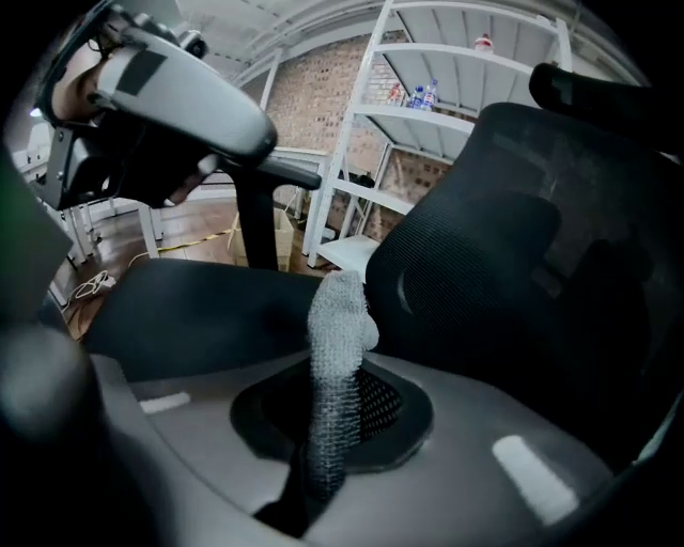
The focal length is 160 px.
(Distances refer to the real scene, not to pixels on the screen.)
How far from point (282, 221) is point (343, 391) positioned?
1.189 m

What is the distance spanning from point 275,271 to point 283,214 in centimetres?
96.4

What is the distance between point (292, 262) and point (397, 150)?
1228 mm

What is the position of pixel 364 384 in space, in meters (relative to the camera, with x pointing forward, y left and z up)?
(0.077, -0.015, -0.063)

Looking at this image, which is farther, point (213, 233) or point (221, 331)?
point (213, 233)

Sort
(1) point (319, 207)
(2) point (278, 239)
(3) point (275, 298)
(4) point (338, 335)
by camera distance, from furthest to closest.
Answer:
1. (1) point (319, 207)
2. (2) point (278, 239)
3. (3) point (275, 298)
4. (4) point (338, 335)

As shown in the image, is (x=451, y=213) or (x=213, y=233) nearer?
(x=451, y=213)

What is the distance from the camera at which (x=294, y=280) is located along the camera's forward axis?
27.1 cm

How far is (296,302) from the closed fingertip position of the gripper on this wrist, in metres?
0.143

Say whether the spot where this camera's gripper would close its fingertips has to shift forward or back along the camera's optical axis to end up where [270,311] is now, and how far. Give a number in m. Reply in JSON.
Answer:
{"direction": "forward", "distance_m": 0.102}

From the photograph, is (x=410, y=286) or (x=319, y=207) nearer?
(x=410, y=286)

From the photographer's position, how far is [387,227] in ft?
4.449

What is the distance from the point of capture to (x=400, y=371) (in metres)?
0.067

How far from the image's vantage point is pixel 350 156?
4.457 feet

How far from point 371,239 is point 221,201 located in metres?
2.165

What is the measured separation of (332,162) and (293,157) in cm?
46.7

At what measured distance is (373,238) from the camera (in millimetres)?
1467

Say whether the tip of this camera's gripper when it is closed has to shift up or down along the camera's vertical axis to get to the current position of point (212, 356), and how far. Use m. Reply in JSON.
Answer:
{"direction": "down", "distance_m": 0.040}

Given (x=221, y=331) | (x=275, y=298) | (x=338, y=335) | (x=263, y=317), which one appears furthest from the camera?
(x=275, y=298)

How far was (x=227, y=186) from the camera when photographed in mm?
2185

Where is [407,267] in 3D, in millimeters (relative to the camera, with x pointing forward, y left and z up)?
(244, -110, 4)

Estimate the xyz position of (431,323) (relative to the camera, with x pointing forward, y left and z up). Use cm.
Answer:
(19.2, -12.3, -7.1)

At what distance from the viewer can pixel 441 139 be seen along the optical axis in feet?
2.119

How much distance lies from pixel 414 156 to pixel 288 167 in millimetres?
1309

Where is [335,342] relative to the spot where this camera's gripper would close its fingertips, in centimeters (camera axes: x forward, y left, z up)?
(-2.3, -0.5, 1.3)

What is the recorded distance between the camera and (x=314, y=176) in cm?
21.3

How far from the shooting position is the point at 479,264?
0.160 m
